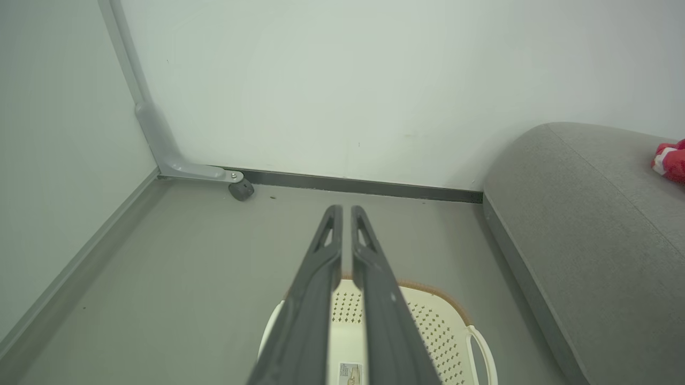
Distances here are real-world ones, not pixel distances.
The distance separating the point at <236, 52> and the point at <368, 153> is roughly 40cm.
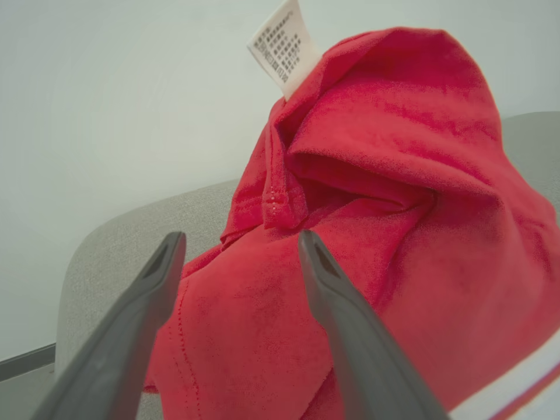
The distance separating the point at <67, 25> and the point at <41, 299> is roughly 43cm.
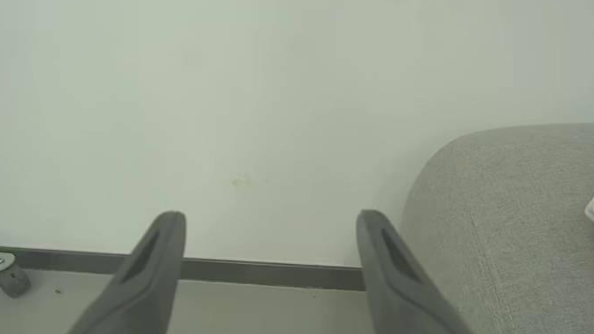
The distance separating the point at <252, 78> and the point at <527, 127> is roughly 33cm.
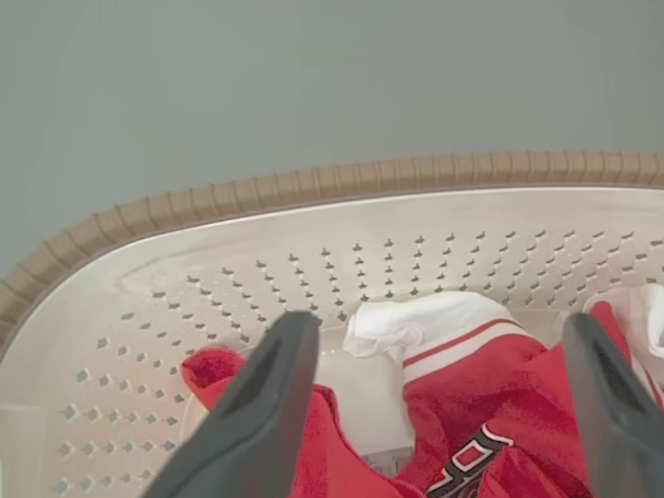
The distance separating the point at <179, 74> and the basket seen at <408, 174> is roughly 24cm.
